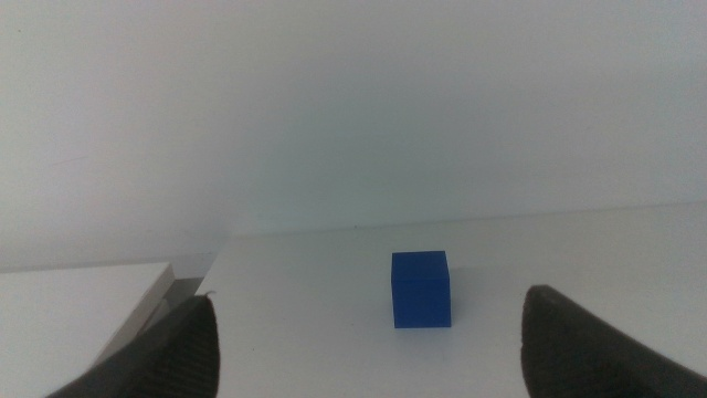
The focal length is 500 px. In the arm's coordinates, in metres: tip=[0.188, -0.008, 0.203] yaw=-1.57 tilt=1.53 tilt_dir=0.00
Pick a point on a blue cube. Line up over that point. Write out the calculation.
Blue cube: pixel (421, 271)
Where the gripper would land: below the image
Offset right in the image ≈ 0.048 m
Offset up in the image ≈ 0.281 m
Image right, in the arm's axes = (cos(yaw), sin(yaw)) = (cos(-1.57), sin(-1.57)) = (0.001, -1.000)
Image up, in the arm's axes = (-sin(yaw), cos(yaw)) = (1.000, 0.001)
Move = offset right × image right + offset up × image up = 0.048 × (0.001, -1.000) + 0.281 × (1.000, 0.001) = (0.281, -0.048) m
Target = tip + move = (0.188, -0.008) + (0.281, -0.048) = (0.469, -0.056) m
Distance to move = √(0.281² + (-0.048)²) = 0.285 m
Already lined up (within 0.02 m)? 0.285 ≥ 0.02, so no
